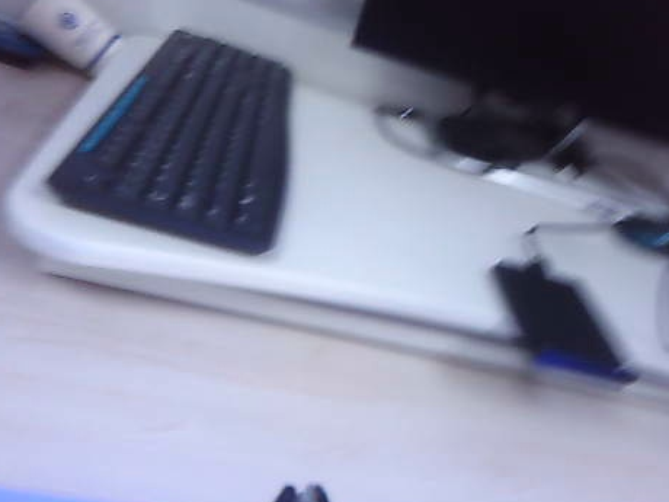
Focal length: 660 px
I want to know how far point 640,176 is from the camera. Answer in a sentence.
I'd estimate 0.938m.
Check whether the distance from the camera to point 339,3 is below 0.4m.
nope
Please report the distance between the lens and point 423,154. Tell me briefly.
Roughly 0.745m.
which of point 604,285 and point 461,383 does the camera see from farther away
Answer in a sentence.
I'd go with point 604,285.
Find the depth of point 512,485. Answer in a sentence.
Its depth is about 0.433m.
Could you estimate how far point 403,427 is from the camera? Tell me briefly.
Roughly 0.442m.
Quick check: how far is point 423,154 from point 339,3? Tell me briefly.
0.249m
